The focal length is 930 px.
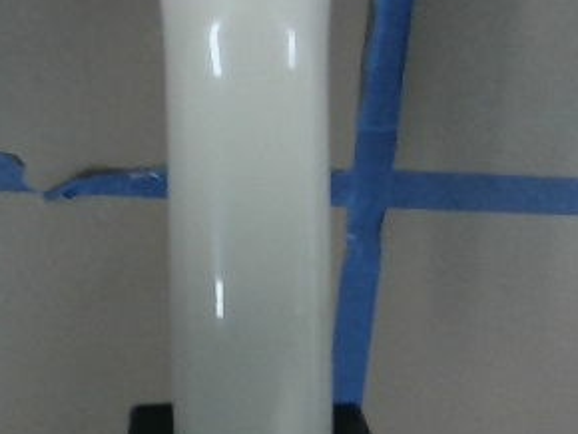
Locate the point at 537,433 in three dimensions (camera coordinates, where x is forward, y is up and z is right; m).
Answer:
(0.264, -0.057, 0.065)

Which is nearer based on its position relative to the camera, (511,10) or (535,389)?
(511,10)

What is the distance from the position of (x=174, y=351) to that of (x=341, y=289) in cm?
10.8

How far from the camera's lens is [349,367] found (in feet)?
0.811

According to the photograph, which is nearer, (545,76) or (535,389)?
(545,76)

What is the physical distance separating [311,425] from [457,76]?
0.111 m

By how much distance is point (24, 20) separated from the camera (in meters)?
0.201

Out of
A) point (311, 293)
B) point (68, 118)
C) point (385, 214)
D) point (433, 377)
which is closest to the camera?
point (311, 293)

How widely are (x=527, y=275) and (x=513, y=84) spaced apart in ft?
0.166

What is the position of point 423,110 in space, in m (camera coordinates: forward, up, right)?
(0.222, 0.025, 0.031)

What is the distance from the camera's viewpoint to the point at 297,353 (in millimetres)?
131

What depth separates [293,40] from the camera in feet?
0.405

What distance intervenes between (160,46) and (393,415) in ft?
0.384

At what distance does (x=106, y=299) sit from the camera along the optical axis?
0.232 meters

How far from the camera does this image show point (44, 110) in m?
0.210

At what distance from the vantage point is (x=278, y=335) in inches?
5.12

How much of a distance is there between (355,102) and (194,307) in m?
0.101

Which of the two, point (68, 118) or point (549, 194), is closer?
point (68, 118)

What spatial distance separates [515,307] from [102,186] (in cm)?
10.9

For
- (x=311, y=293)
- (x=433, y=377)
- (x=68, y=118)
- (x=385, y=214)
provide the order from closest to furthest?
(x=311, y=293), (x=68, y=118), (x=385, y=214), (x=433, y=377)

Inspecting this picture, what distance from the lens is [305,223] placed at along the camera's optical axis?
0.129 m

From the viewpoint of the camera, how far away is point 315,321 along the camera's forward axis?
0.133 metres

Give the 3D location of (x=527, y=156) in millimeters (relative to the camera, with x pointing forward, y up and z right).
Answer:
(231, 15, 57)
